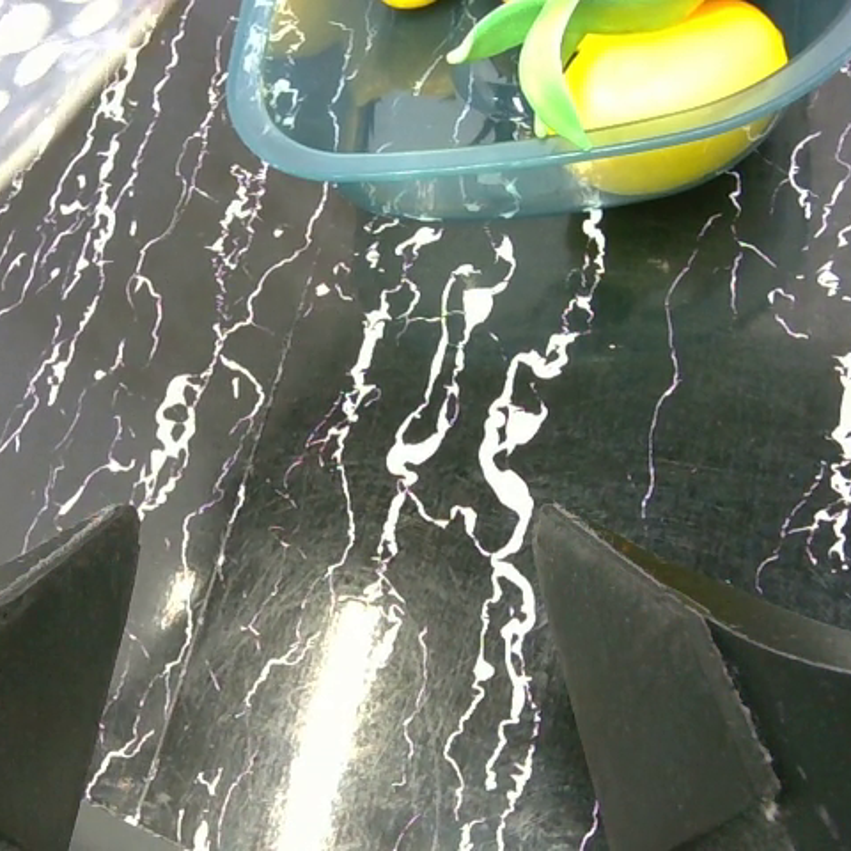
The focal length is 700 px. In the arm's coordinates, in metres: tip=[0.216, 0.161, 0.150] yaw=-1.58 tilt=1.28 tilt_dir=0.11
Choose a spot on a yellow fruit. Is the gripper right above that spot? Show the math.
Yellow fruit: at (692, 62)
Spot straight below the gripper: (478, 609)
Gap right in the picture ≈ 0.104 m
Gap up in the picture ≈ 0.165 m
Picture right, in the arm's axes = (cos(yaw), sin(yaw)) = (cos(-1.58), sin(-1.58)) = (-0.009, -1.000)
Picture up, in the arm's axes = (-sin(yaw), cos(yaw)) = (1.000, -0.009)
Move = gap right · picture right + gap up · picture up = 0.104 · (-0.009, -1.000) + 0.165 · (1.000, -0.009) = (0.164, -0.105) m
Goal = tip + move = (0.216, 0.161) + (0.164, -0.105) = (0.380, 0.056) m
Distance to move = √(0.164² + (-0.105)²) = 0.195 m
Lined up (within 0.02 m)? 0.195 ≥ 0.02, so no
